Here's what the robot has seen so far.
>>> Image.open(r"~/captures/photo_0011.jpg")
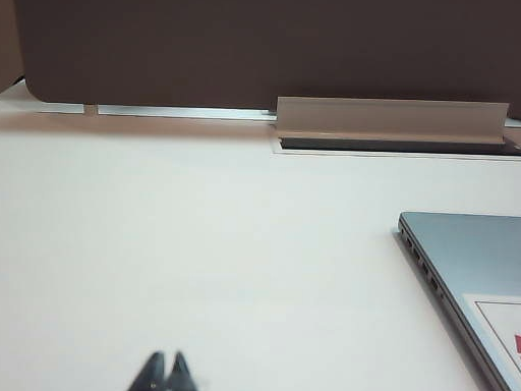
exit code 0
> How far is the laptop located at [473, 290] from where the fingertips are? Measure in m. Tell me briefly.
0.338 meters, roughly.
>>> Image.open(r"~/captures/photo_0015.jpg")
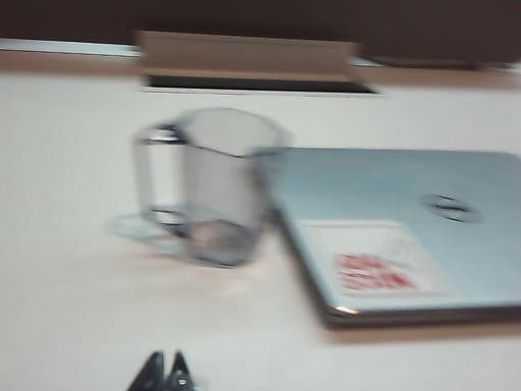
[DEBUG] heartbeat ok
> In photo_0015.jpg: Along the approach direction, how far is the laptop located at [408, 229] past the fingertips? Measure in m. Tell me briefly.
Roughly 0.260 meters ahead of the tips.
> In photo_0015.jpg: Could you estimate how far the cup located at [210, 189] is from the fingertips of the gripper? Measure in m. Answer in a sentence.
It's 0.225 meters.
